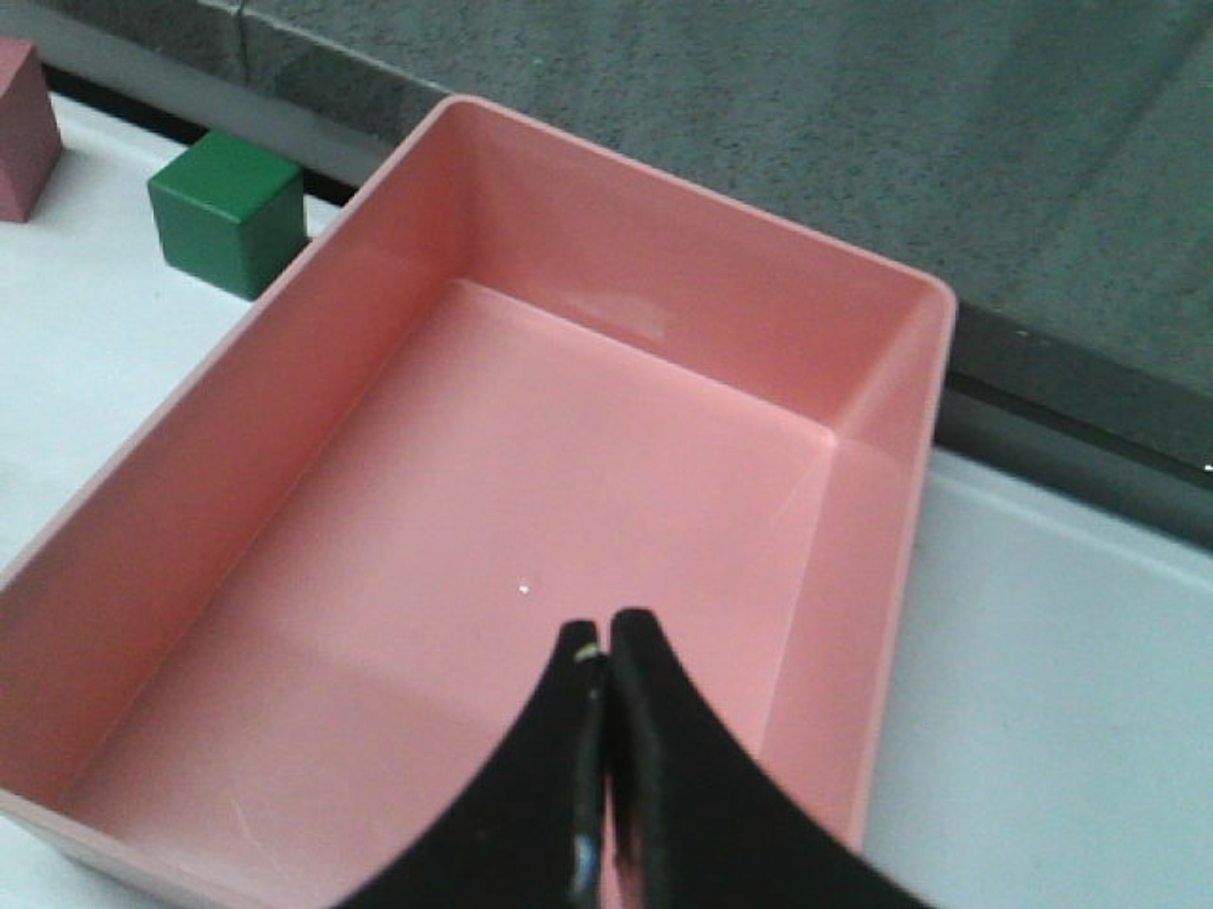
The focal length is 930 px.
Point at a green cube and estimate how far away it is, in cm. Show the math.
Pixel: (224, 197)
Edge pixels: (197, 277), (257, 146)
Apparent size = √((257 - 197)² + (277 - 146)²) = 144 px
Real size ≈ 6.7 cm
Distance = focal length × real size / apparent size = 930 × 6.7 / 144 = 43.3 cm
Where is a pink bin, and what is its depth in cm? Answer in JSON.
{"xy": [558, 383], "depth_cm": 44.7}
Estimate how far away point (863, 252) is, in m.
0.394
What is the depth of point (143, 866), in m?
0.216
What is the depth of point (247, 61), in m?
0.442
